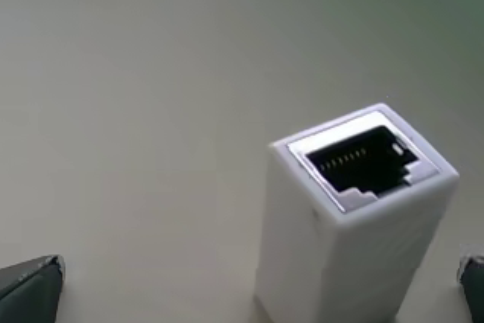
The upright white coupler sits 76 millimetres from the camera.
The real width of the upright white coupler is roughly 34 millimetres.
